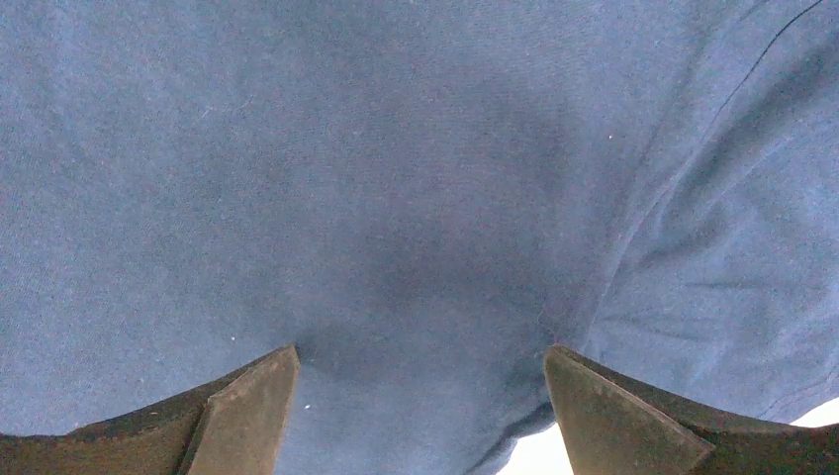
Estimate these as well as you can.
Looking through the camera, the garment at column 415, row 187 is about 0.14 m away.
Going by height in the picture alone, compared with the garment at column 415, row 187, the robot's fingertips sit lower.
